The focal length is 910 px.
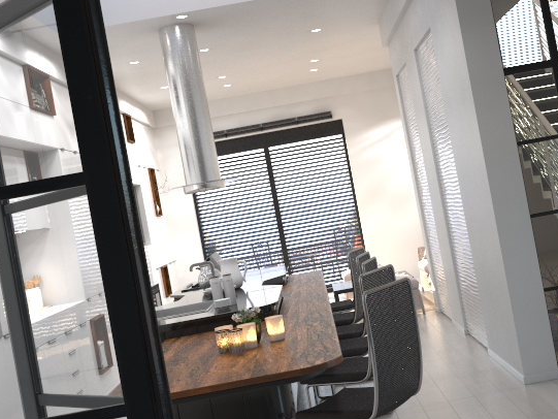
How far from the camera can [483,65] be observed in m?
6.14

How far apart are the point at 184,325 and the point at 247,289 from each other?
1516mm

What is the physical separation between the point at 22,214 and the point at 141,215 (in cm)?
1068

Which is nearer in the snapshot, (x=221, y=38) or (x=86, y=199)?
(x=86, y=199)

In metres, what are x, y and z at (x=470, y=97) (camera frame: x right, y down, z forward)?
(1.32, -0.77, 6.22)

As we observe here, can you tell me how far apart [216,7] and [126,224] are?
649 centimetres

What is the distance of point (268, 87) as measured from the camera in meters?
14.2

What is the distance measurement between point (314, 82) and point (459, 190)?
725 centimetres

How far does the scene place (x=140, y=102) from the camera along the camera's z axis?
1342 cm

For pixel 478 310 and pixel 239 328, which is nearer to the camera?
pixel 239 328

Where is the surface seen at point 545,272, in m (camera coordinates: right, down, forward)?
(1.86, 0.44, 6.33)

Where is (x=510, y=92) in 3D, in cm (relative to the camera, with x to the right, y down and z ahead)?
(162, -82, 633)

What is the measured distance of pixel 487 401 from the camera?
5877 millimetres

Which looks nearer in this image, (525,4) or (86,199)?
(86,199)

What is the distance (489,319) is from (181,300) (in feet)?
8.02

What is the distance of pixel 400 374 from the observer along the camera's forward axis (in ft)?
14.6

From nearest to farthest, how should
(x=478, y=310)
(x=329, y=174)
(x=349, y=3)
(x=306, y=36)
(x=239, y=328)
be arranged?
(x=239, y=328)
(x=478, y=310)
(x=349, y=3)
(x=306, y=36)
(x=329, y=174)

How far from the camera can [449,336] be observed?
8.54 m

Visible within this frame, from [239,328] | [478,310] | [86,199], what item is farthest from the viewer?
[478,310]

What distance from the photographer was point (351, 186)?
1475 cm

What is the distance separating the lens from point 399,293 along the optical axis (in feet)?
14.8

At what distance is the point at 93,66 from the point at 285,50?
9211 millimetres

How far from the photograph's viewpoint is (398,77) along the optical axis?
33.4 feet
